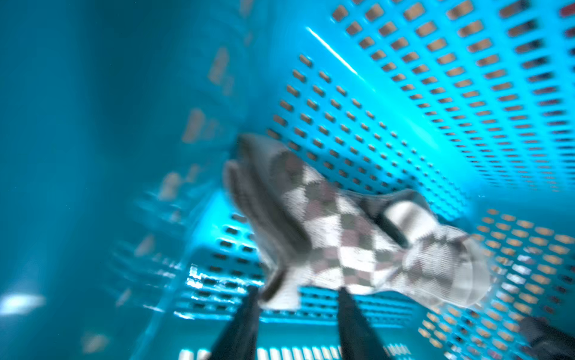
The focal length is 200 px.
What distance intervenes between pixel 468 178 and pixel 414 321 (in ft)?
0.621

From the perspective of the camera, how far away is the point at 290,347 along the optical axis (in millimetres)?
171

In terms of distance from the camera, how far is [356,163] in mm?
159

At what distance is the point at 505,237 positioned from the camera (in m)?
0.225

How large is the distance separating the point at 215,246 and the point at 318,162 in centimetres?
8.9

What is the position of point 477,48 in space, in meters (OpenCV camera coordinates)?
(0.099, -0.064, 0.103)

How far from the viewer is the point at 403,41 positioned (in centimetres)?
11.5

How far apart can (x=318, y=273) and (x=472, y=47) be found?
0.492 ft

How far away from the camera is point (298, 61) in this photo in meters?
0.121

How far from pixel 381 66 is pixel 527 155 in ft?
0.446

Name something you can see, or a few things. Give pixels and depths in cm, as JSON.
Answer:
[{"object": "argyle socks", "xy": [341, 237], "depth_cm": 13.7}]

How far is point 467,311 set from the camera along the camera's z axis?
23.5 cm

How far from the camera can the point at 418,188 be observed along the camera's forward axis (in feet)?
0.645

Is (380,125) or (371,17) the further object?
(380,125)

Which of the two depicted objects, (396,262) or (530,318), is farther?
(530,318)

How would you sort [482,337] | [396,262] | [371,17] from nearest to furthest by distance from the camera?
[371,17] → [396,262] → [482,337]

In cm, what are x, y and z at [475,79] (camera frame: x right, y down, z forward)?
(10.9, -5.5, 11.5)

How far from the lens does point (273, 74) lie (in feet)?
0.388
